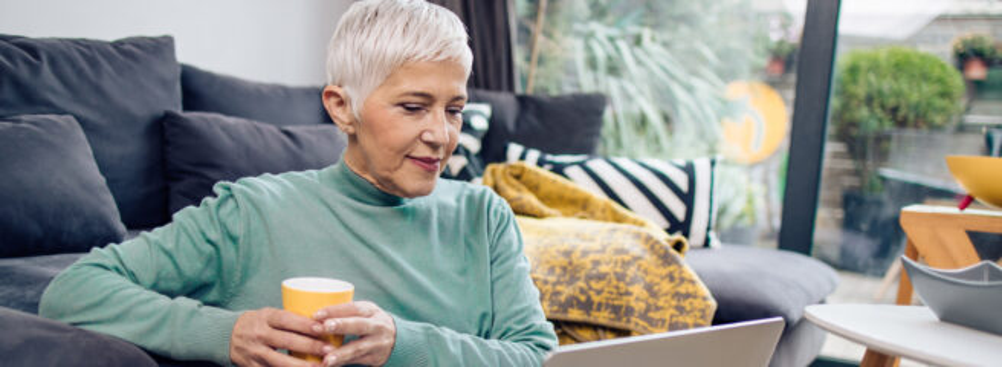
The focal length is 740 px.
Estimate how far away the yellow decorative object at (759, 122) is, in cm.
288.5
